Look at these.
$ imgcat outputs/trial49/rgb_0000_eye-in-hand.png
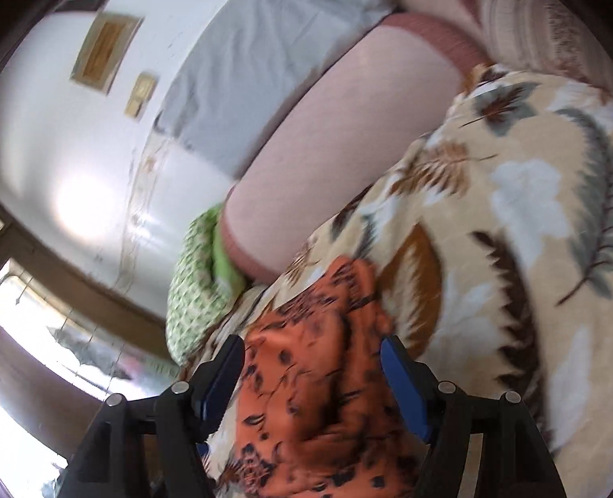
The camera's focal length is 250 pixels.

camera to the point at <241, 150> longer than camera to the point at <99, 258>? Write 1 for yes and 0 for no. 0
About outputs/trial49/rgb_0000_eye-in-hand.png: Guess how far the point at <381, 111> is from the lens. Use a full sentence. The point at <381, 111> lies at roughly 39 centimetres from the camera.
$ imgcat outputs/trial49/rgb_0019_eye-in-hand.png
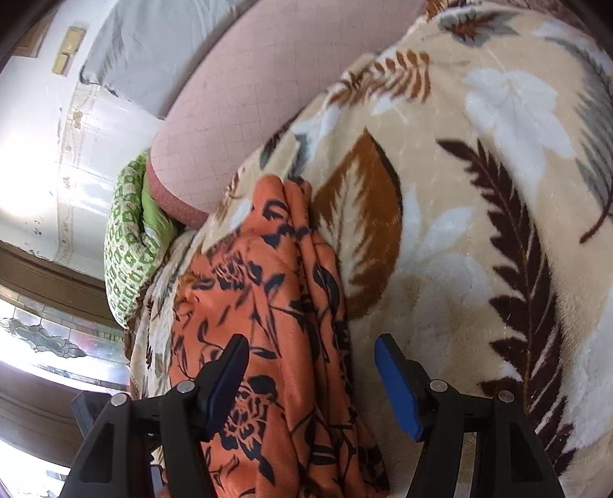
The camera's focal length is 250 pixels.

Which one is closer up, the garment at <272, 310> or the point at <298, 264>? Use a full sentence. Comparing the garment at <272, 310> with the point at <298, 264>, the nearer to the camera is the garment at <272, 310>.
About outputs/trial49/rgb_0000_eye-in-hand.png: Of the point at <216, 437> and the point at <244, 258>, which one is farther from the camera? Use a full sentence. When the point at <244, 258> and the point at <216, 437> are compared by camera distance, the farther is the point at <244, 258>.
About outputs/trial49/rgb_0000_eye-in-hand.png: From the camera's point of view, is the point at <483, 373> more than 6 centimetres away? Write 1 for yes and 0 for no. 1
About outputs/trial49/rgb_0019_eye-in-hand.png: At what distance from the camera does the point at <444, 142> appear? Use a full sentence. The point at <444, 142> has a depth from the camera of 15 centimetres.
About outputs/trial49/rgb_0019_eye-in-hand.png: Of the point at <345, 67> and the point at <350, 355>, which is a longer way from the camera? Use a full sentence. As for the point at <345, 67> and the point at <350, 355>, the farther away is the point at <345, 67>.
